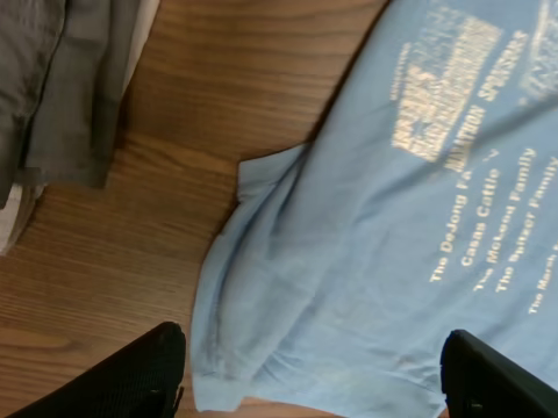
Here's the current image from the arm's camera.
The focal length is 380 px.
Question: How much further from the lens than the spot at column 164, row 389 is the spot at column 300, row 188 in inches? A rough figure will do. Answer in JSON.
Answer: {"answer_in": 7}

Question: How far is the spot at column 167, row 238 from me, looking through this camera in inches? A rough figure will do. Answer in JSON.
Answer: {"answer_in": 11}

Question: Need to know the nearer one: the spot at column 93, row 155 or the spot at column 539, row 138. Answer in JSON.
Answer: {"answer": "spot at column 93, row 155"}

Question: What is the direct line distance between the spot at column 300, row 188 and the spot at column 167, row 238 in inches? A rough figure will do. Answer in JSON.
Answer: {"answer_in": 4}

